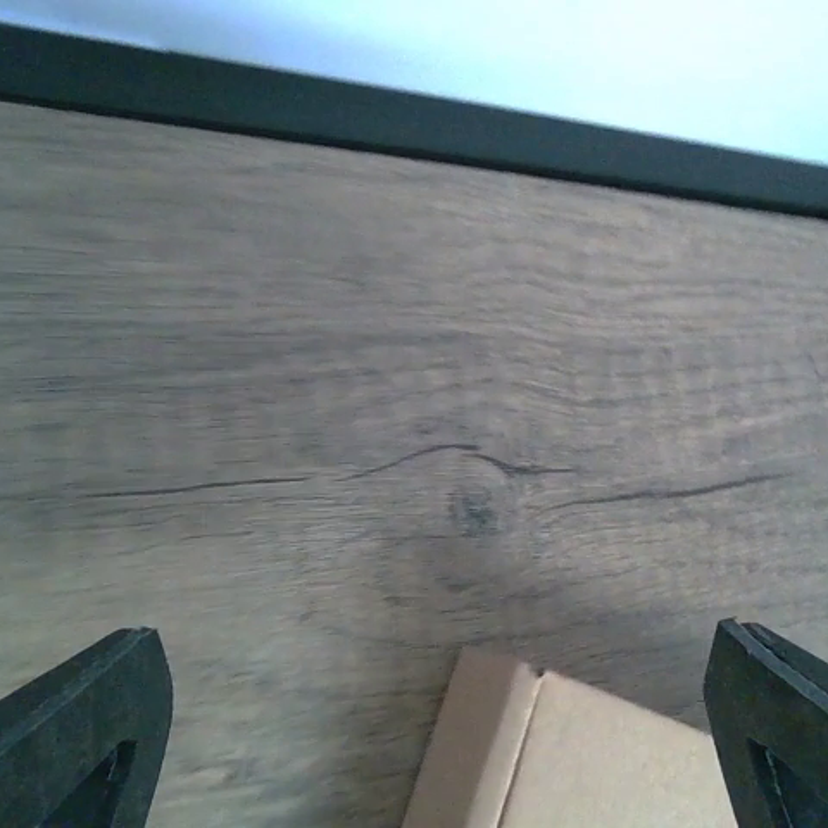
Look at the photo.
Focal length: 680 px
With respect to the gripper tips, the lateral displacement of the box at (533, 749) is 1.8 centimetres to the right.
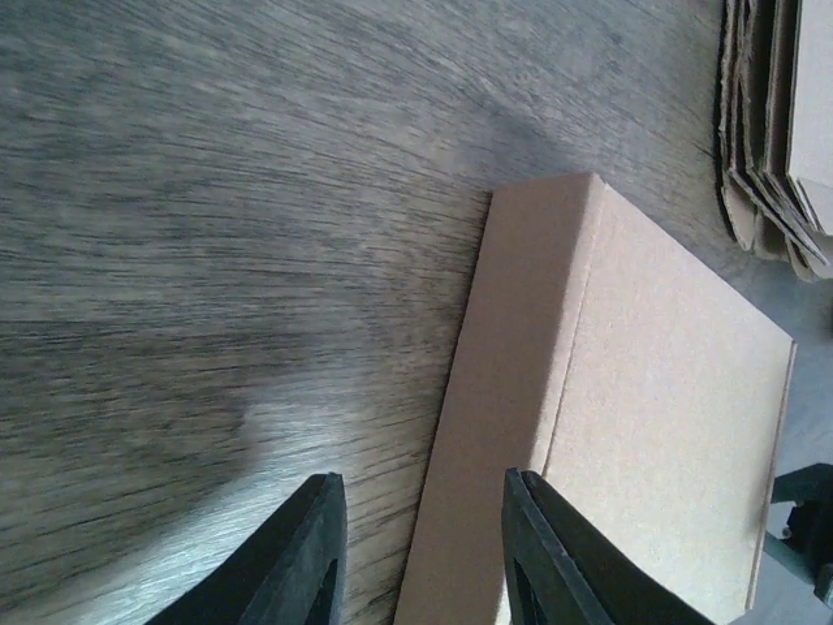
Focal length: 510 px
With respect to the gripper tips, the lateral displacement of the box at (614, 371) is 4.9 centimetres to the right.
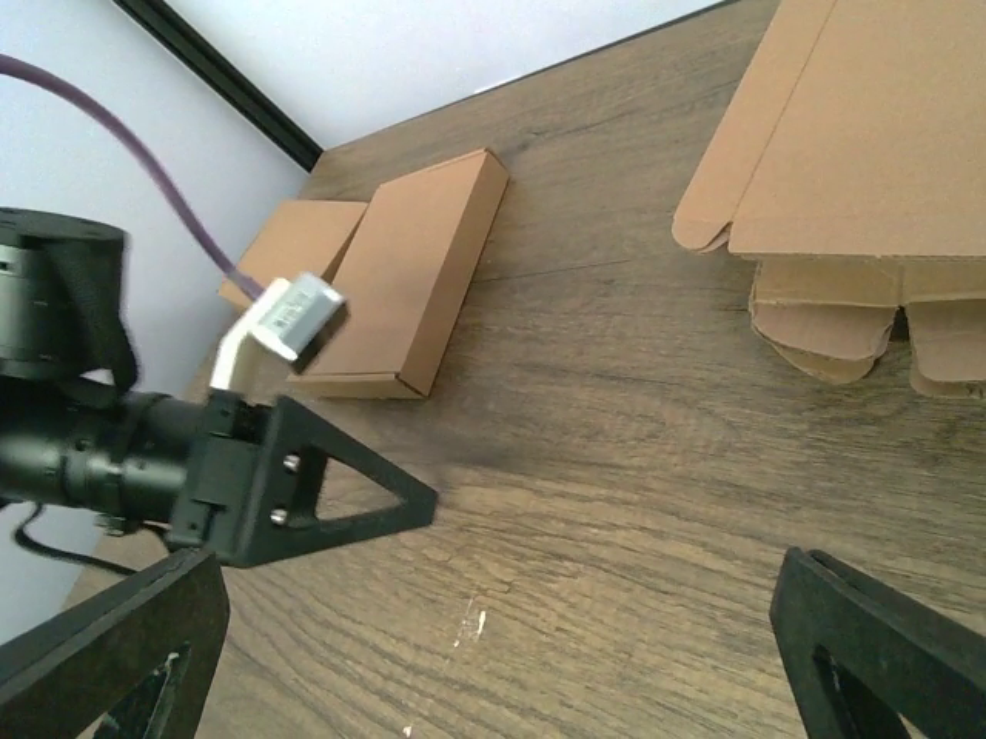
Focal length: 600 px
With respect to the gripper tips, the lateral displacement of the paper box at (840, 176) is 15.2 centimetres to the right.
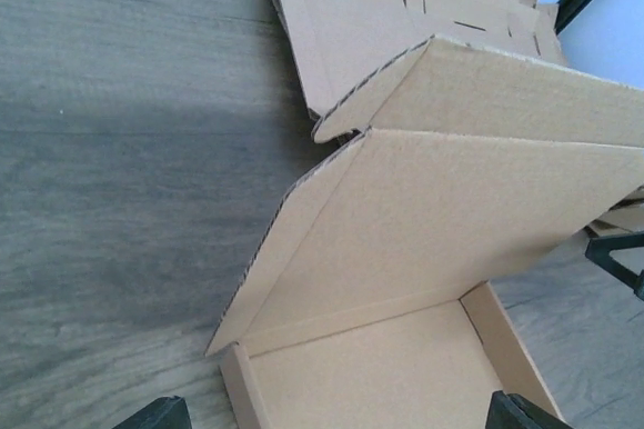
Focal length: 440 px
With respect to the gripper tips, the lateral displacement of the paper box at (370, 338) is 2.1 centimetres to the right.
